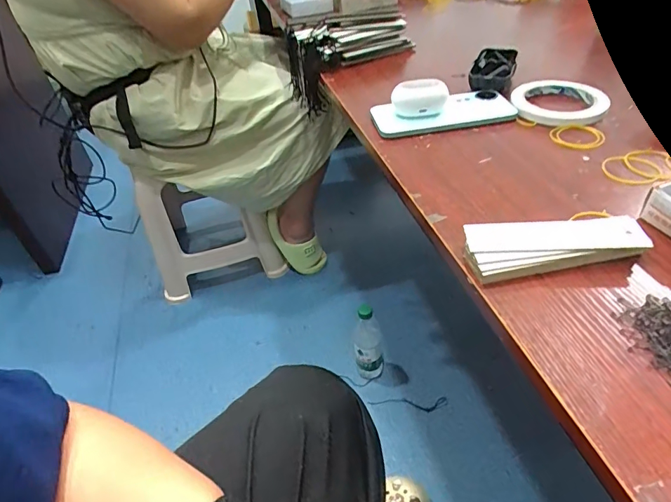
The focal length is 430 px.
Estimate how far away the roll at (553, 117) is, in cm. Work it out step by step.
Edge pixels: (510, 102), (611, 102)
Real span ≈ 11.9 cm
Span in pixels = 611 − 510 = 101 px
Depth = focal length × real span ÷ span in pixels = 430 × 11.9 ÷ 101 = 50.7 cm
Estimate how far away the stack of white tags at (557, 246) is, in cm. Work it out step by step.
Edge pixels: (464, 254), (653, 245)
Real span ≈ 14.4 cm
Span in pixels = √((653 − 464)² + (254 − 245)²) = 189 px
Depth = focal length × real span ÷ span in pixels = 430 × 14.4 ÷ 189 = 32.8 cm
